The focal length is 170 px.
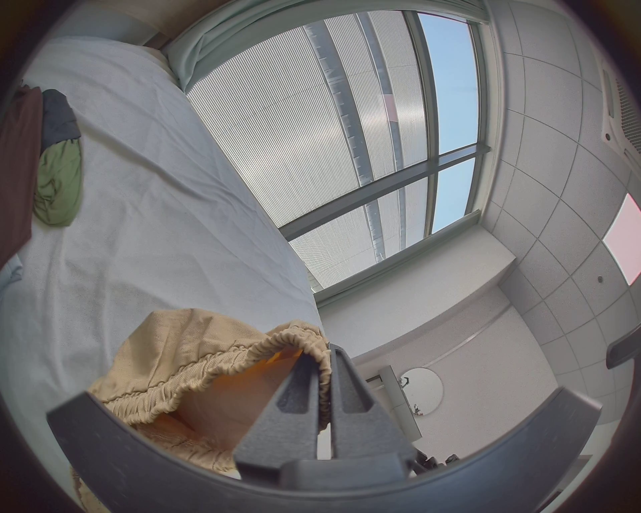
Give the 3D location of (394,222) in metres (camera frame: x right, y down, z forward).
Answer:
(0.808, -0.376, 1.755)

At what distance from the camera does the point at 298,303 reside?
1.00m

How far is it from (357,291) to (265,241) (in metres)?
1.49

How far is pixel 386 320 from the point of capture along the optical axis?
71.68 inches

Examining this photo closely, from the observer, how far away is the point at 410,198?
1.60 meters

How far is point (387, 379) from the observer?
1.70 metres

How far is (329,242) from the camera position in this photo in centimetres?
166.9

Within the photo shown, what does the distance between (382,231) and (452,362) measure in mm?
1999

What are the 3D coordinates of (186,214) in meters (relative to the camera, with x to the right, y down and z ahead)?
(-0.369, -0.119, 0.399)

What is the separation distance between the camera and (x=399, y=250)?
2.11 metres

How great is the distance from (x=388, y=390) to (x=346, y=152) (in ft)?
8.13

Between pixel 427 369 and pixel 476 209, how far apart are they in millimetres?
2348

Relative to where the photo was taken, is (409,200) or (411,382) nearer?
(409,200)

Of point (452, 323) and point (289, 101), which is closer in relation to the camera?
point (289, 101)

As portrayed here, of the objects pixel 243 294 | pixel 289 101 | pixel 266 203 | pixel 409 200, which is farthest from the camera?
pixel 409 200

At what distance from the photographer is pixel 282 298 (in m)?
0.81

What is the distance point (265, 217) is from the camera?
1139 mm

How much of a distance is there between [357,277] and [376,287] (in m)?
0.28

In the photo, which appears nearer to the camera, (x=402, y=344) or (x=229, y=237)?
(x=229, y=237)

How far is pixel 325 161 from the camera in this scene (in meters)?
1.21

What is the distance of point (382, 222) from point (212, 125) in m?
1.64

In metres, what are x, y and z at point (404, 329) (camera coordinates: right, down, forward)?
(0.929, 0.793, 1.704)

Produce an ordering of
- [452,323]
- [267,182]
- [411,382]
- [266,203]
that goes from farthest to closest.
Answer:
[452,323], [411,382], [266,203], [267,182]
